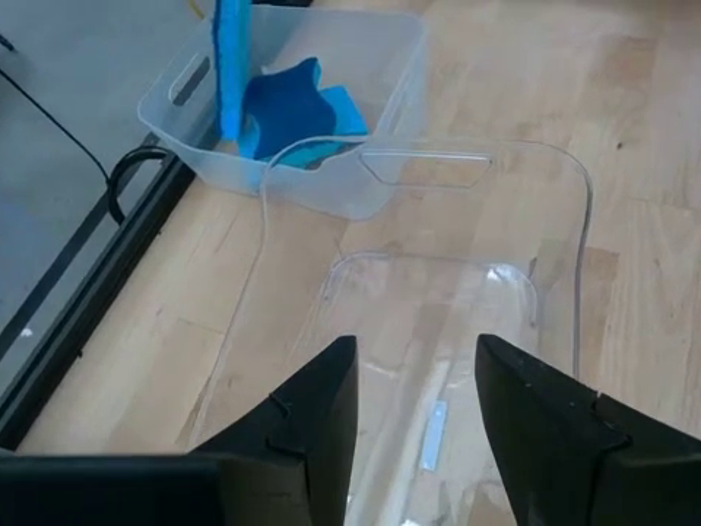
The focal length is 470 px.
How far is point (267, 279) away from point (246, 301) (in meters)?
0.023

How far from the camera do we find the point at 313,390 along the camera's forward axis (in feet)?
0.251

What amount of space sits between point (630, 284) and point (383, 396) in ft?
0.563

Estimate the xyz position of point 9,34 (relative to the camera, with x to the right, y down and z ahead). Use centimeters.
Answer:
(-175.6, -117.8, 249.7)

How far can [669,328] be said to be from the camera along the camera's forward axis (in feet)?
0.895

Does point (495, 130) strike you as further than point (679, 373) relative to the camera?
Yes

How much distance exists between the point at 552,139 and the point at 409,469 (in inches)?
10.34

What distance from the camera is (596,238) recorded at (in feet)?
1.023

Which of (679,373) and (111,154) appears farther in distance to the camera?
(111,154)

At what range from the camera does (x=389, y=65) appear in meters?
0.420

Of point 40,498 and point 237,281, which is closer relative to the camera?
point 40,498

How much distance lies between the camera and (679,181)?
31.7cm

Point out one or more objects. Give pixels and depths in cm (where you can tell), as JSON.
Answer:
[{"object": "bins", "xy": [395, 88]}, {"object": "sponges", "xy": [300, 108], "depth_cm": 36.3}]

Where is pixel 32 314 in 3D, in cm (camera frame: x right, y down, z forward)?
(-99.5, 16.3, 150.9)

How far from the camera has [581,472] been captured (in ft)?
0.198

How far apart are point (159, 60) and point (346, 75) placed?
194.6 centimetres

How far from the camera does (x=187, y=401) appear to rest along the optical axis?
1.061 ft

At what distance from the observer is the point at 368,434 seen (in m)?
0.284
